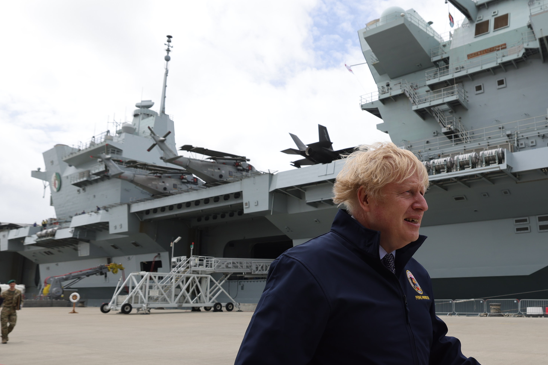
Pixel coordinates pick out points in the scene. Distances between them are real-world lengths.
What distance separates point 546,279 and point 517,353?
36.3 feet

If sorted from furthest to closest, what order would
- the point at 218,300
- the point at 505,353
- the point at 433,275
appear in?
the point at 218,300 > the point at 433,275 > the point at 505,353

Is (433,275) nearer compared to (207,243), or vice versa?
(433,275)

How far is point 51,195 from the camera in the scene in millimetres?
42323

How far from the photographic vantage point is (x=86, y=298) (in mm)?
38398

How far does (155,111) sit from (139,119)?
2.22 metres

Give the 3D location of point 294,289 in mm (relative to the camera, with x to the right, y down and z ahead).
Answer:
(60, 282, 1242)

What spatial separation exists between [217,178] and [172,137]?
600 inches

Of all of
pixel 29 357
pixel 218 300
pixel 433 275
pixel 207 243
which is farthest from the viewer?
pixel 207 243

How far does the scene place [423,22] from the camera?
20971 millimetres

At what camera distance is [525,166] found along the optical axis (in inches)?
584

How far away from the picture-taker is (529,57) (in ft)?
58.3

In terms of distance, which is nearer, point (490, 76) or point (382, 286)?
point (382, 286)

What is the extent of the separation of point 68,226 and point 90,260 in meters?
3.00

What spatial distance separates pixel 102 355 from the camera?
8555 mm

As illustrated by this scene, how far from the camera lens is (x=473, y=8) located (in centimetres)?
2091

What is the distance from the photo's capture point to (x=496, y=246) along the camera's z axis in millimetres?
17060

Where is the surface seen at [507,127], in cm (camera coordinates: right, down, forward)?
(952, -228, 1806)

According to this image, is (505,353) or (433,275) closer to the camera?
(505,353)

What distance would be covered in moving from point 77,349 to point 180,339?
2073 mm

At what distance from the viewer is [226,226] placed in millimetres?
31122

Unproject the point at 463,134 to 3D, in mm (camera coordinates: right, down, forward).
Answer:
(8106, -2080, 19274)

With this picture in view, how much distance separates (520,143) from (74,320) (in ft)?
59.5
